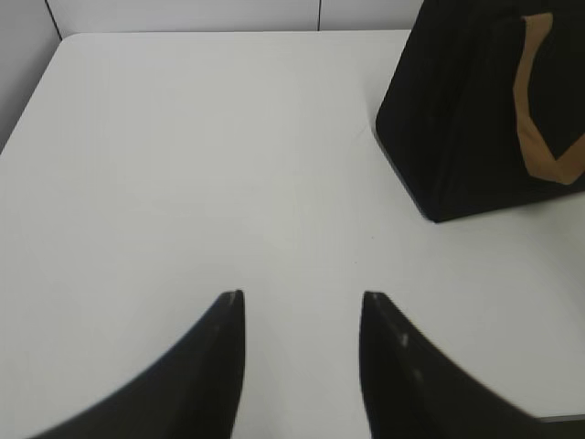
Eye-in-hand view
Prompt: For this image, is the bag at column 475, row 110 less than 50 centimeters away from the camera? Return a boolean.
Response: True

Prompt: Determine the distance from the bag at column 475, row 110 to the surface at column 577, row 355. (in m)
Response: Straight-line distance, the bag at column 475, row 110 to the surface at column 577, row 355: 0.211 meters.

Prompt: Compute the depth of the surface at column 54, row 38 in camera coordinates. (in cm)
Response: In this image, the depth of the surface at column 54, row 38 is roughly 64.8 centimeters.

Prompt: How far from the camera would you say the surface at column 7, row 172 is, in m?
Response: Seen from the camera, the surface at column 7, row 172 lies at a depth of 0.474 meters.

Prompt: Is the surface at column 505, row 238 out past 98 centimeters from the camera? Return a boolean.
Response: False

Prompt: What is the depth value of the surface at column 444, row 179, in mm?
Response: From the lens, the surface at column 444, row 179 is about 418 millimeters away.

